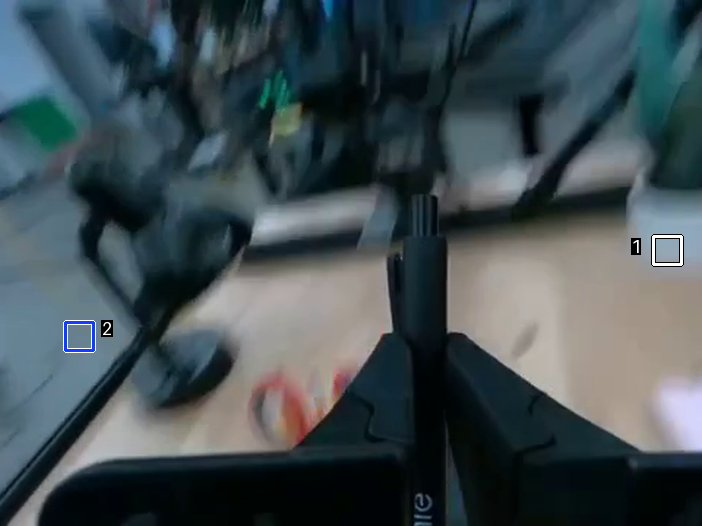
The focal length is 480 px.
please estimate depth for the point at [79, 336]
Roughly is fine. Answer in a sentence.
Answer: Its depth is about 108 in.
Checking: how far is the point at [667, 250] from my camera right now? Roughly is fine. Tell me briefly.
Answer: Approximately 18 in.
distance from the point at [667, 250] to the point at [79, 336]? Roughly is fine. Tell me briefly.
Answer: About 116 in.
